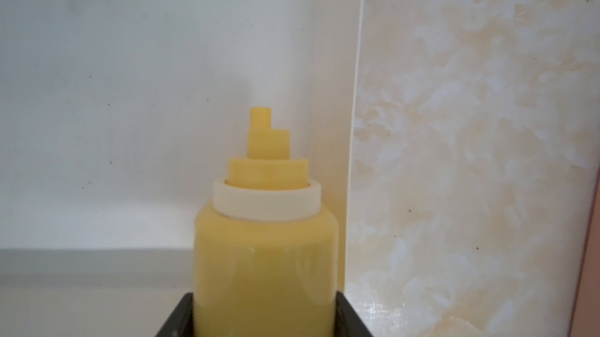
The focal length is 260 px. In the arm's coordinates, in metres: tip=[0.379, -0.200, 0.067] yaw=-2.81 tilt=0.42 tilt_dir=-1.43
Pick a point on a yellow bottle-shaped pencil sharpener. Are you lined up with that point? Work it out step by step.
Yellow bottle-shaped pencil sharpener: pixel (264, 276)
Going straight down, the gripper lands at: (265, 308)
Gap right in the picture ≈ -0.003 m
Gap up in the picture ≈ 0.025 m
Picture right, in the arm's axes = (cos(yaw), sin(yaw)) = (cos(-2.81), sin(-2.81)) = (-0.946, -0.326)
Picture up, in the arm's axes = (-sin(yaw), cos(yaw)) = (0.326, -0.946)
Move = gap right · picture right + gap up · picture up = -0.003 · (-0.946, -0.326) + 0.025 · (0.326, -0.946) = (0.011, -0.023) m
Target = tip + move = (0.379, -0.200) + (0.011, -0.023) = (0.390, -0.223) m
Distance to move = √(0.011² + (-0.023)²) = 0.025 m
Lined up (within 0.02 m)? 0.025 ≥ 0.02, so no
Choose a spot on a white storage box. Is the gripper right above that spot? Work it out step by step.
White storage box: pixel (97, 75)
Going straight down, the gripper lands at: (265, 308)
Gap right in the picture ≈ -0.083 m
Gap up in the picture ≈ 0.091 m
Picture right, in the arm's axes = (cos(yaw), sin(yaw)) = (cos(-2.81), sin(-2.81)) = (-0.946, -0.326)
Picture up, in the arm's axes = (-sin(yaw), cos(yaw)) = (0.326, -0.946)
Move = gap right · picture right + gap up · picture up = -0.083 · (-0.946, -0.326) + 0.091 · (0.326, -0.946) = (0.108, -0.059) m
Target = tip + move = (0.379, -0.200) + (0.108, -0.059) = (0.487, -0.259) m
Distance to move = √(0.108² + (-0.059)²) = 0.123 m
Lined up (within 0.02 m)? 0.123 ≥ 0.02, so no
